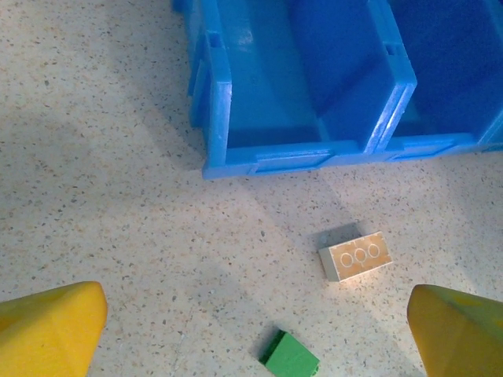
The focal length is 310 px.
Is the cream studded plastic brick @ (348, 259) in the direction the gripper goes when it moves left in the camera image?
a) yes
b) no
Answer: b)
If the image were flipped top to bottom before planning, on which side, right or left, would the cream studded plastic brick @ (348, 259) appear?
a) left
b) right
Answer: b)
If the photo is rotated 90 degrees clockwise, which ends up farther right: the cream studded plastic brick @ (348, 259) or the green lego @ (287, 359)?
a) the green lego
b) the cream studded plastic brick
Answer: b)
